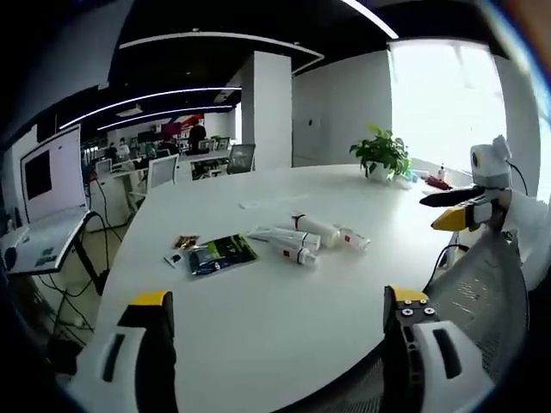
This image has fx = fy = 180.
depth of pixel (142, 222): 21 in
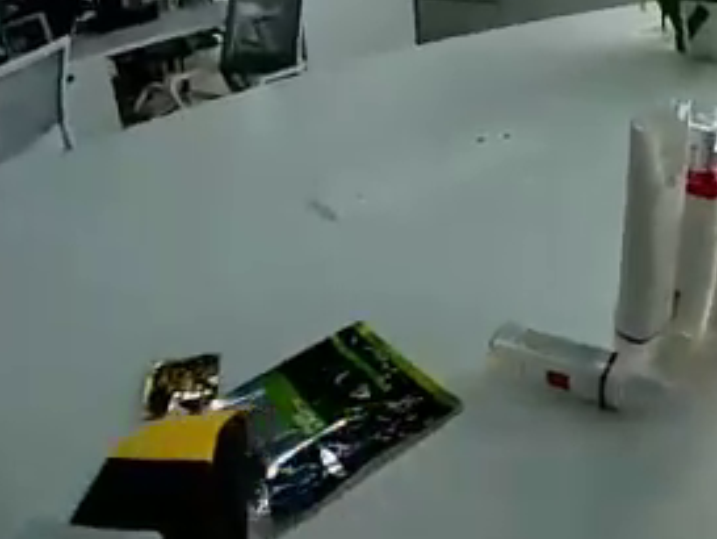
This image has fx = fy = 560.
depth of pixel (135, 427): 15 in
